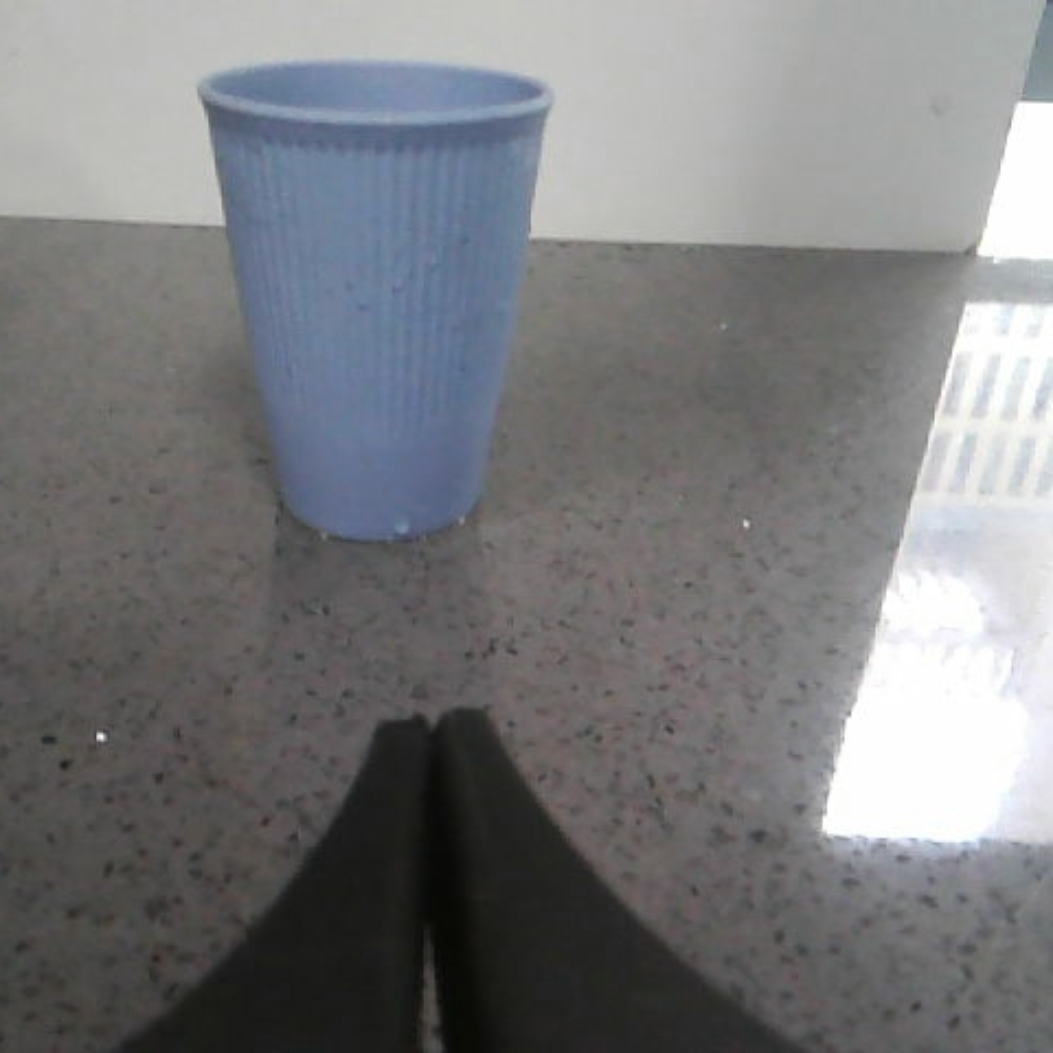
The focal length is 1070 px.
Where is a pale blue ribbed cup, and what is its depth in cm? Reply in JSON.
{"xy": [380, 297], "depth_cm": 23.9}
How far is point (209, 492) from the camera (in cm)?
30.2
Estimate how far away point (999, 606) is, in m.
0.264
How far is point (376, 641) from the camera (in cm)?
24.3
